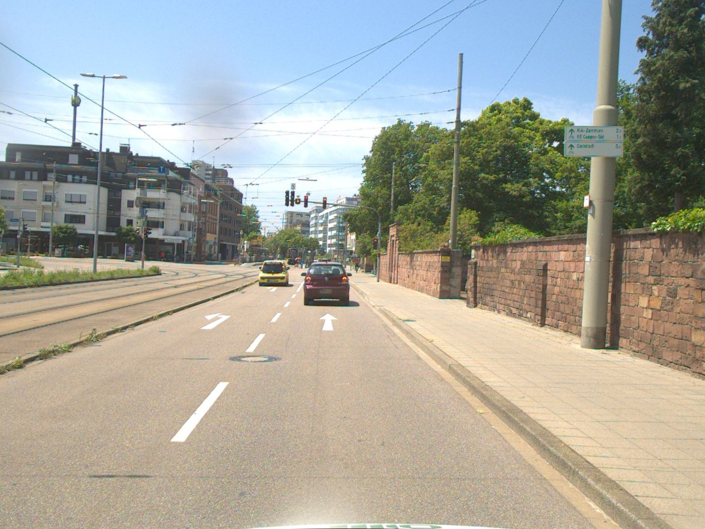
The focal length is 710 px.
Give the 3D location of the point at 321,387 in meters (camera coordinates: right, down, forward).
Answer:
(-0.37, 1.37, 8.37)

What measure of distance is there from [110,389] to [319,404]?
2.55m

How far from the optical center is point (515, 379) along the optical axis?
8.53m

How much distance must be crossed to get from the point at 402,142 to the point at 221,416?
5929 cm

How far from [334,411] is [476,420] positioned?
138 cm

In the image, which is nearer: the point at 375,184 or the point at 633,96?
the point at 633,96

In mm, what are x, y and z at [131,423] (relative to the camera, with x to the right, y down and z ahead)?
(-1976, 1362, 6369)

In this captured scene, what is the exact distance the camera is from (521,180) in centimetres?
5044

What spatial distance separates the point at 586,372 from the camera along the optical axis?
367 inches

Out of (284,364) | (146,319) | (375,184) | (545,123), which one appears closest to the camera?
(284,364)

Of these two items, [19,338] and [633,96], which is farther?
[633,96]

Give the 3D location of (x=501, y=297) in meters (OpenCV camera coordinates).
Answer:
(4.28, 0.91, 20.52)

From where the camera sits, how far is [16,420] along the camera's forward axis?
6.49 meters

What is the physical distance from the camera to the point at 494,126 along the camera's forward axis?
180 ft

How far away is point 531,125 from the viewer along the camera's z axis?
5835cm

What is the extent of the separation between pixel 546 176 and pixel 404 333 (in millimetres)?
43339

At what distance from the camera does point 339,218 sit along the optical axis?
67134 millimetres

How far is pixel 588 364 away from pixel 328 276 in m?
15.0

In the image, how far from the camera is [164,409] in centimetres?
711

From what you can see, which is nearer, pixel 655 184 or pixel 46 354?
pixel 46 354

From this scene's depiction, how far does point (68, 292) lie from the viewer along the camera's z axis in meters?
25.8

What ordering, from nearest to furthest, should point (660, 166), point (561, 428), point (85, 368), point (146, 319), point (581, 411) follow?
1. point (561, 428)
2. point (581, 411)
3. point (85, 368)
4. point (146, 319)
5. point (660, 166)

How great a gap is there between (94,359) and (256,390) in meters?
3.42
